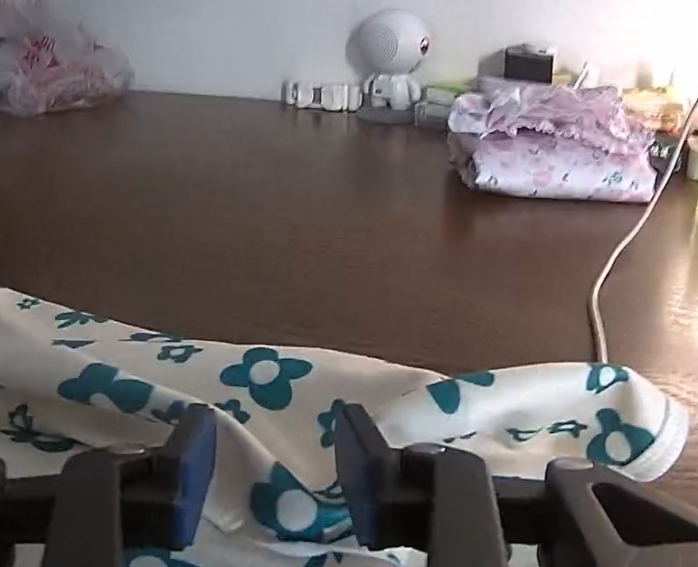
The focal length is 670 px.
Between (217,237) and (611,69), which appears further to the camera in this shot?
(611,69)

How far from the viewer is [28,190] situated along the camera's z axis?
0.504 m

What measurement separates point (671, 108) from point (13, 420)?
0.675m

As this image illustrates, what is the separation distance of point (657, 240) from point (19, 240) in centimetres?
44.3

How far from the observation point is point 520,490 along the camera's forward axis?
92 mm

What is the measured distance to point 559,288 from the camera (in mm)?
376

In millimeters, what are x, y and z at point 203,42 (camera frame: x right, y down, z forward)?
(-200, -339, 893)

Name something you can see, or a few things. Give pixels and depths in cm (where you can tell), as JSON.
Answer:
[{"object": "brown table", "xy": [322, 205], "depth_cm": 49.0}, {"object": "folded pink floral garment", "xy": [557, 151], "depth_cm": 51.1}, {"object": "white cable", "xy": [629, 241]}]

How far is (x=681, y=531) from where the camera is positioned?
0.237ft

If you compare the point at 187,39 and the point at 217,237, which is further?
the point at 187,39

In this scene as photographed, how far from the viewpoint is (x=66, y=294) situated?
1.128 feet

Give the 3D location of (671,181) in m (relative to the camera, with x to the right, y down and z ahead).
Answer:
(0.312, -0.095, 0.594)

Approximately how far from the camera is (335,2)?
0.803 m

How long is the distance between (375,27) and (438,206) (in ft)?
1.135

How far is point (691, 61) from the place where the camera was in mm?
661

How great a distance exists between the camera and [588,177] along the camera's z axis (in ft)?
1.663

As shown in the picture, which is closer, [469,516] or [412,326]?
[469,516]

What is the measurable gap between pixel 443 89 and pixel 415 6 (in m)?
0.119
